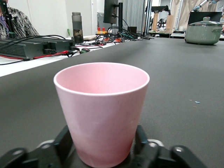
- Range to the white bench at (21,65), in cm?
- Around 45.8 cm.
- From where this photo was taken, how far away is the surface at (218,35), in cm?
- The depth is 100.1 cm.
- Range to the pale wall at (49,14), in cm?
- Estimated at 234.4 cm.
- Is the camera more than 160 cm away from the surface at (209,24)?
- No
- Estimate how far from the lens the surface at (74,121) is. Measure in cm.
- The surface at (74,121) sits about 9.7 cm away.
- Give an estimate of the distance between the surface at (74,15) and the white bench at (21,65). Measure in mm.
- Straight line: 679 mm.
